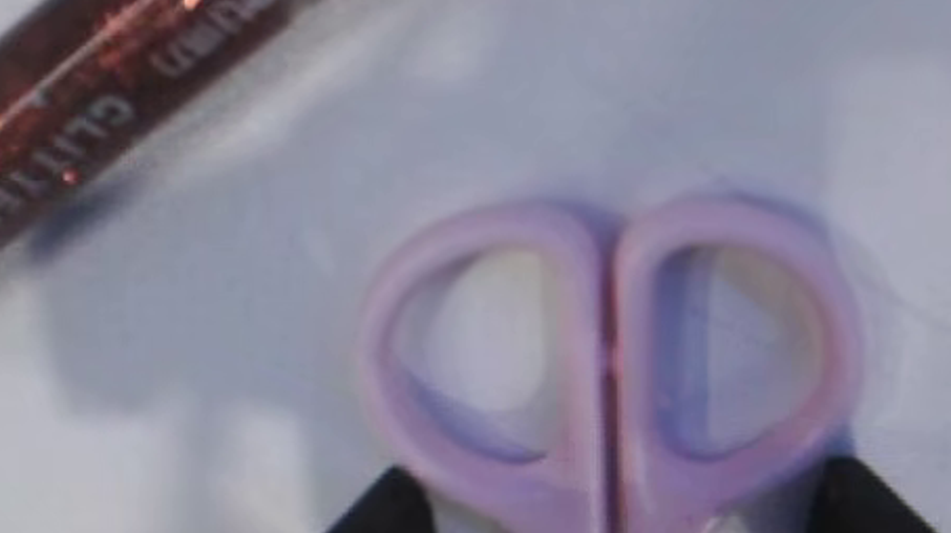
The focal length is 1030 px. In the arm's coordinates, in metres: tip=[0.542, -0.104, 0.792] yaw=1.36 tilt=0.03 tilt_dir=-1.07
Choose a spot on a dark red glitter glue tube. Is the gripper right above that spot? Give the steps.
Dark red glitter glue tube: pixel (185, 11)
Spot straight below the gripper: (618, 491)
Gap right in the image ≈ -0.038 m
Gap up in the image ≈ 0.057 m
Image right, in the arm's axes = (cos(yaw), sin(yaw)) = (cos(1.36), sin(1.36)) = (0.209, 0.978)
Image up, in the arm's axes = (-sin(yaw), cos(yaw)) = (-0.978, 0.209)
Move = gap right * image right + gap up * image up = -0.038 * (0.209, 0.978) + 0.057 * (-0.978, 0.209) = (-0.064, -0.025) m
Goal = tip + move = (0.542, -0.104) + (-0.064, -0.025) = (0.478, -0.129) m
Distance to move = sqrt((-0.064)^2 + (-0.025)^2) = 0.069 m
Lined up (within 0.02 m)? 0.069 >= 0.02, so no
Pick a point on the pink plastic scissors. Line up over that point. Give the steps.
Pink plastic scissors: pixel (614, 420)
Spot straight below the gripper: (618, 491)
Gap right in the image ≈ -0.001 m
Gap up in the image ≈ 0.012 m
Image right, in the arm's axes = (cos(yaw), sin(yaw)) = (cos(1.36), sin(1.36)) = (0.209, 0.978)
Image up, in the arm's axes = (-sin(yaw), cos(yaw)) = (-0.978, 0.209)
Move = gap right * image right + gap up * image up = -0.001 * (0.209, 0.978) + 0.012 * (-0.978, 0.209) = (-0.012, 0.002) m
Goal = tip + move = (0.542, -0.104) + (-0.012, 0.002) = (0.530, -0.102) m
Distance to move = sqrt((-0.012)^2 + 0.002^2) = 0.012 m
Lined up before the move (within 0.02 m)? 0.012 < 0.02, so yes
